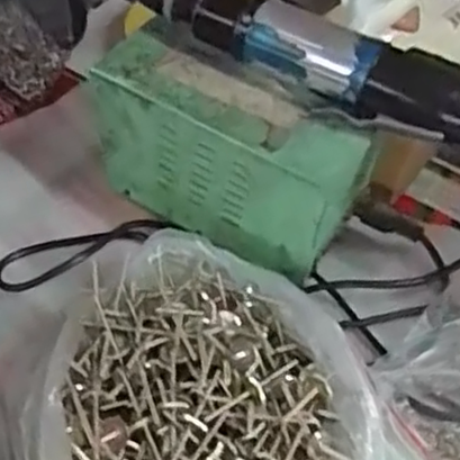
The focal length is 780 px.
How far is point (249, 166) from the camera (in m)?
0.430
